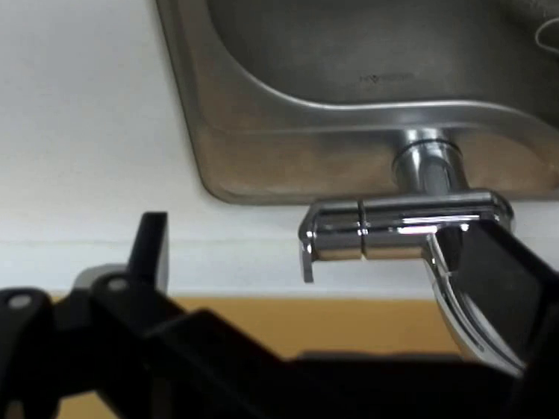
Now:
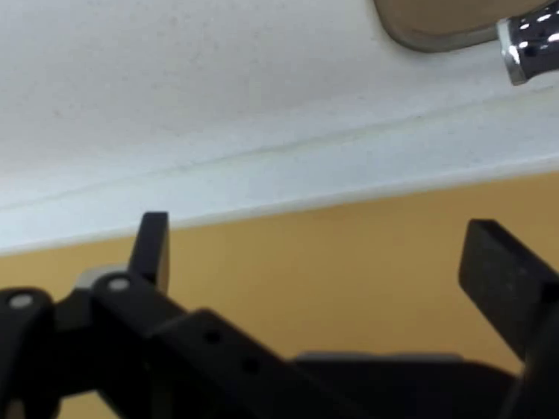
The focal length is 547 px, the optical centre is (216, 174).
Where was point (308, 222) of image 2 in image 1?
hidden
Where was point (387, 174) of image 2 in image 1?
[189, 282]
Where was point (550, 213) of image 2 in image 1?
[285, 330]
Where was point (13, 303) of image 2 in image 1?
on the gripper
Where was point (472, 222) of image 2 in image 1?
on the gripper
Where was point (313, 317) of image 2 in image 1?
hidden
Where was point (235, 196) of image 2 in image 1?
[71, 277]
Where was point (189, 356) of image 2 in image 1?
on the gripper
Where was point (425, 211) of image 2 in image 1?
hidden
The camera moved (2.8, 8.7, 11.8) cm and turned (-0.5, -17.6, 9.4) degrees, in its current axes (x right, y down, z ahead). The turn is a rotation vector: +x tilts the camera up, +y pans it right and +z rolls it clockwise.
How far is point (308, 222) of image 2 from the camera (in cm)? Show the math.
Same point in image 1: hidden, so can't triangulate
Depth ≈ 39.6 cm
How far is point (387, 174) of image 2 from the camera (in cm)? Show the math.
Same point in image 1: (189, 282)
Lens distortion: small
Corrected for the turn = (189, 282) rotated by (0.5, 17.6, -9.4) degrees = (378, 270)
Shift in y = 270 − 174 = 96 px
Pixels from centre = 270 − 174 = 96 px
Depth = (focal length × move down − pixels from centre × move ahead) / shift = (547 × 8.7 − 96 × 11.8) / 96 = (4758.9 − 1132.8) / 96 = 3626.1 / 96 = 37.8 cm
